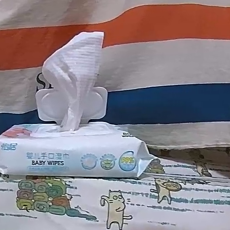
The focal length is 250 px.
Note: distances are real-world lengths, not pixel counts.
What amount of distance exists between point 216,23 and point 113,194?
1.066ft

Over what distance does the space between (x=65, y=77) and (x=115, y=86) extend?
107mm

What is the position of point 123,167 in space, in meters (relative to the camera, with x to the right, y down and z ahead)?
(0.011, 0.067, 0.312)

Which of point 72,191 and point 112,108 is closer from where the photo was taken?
point 72,191

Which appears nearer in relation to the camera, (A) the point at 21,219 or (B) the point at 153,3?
(A) the point at 21,219

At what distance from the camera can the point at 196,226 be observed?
305 mm

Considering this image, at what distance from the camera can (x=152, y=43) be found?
1.278 ft

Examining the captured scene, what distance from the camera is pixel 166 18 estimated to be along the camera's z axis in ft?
1.261

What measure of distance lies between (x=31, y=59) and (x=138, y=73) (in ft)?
0.552

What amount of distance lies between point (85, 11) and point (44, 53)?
104mm

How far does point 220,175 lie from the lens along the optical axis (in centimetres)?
41.5

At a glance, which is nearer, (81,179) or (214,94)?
(81,179)

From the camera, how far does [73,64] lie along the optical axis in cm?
31.7

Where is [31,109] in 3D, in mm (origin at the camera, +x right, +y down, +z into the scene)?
(-136, -12, 391)

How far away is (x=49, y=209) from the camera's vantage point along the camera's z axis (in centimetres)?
29.9

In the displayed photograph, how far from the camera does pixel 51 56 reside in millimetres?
318

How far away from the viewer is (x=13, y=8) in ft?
1.064
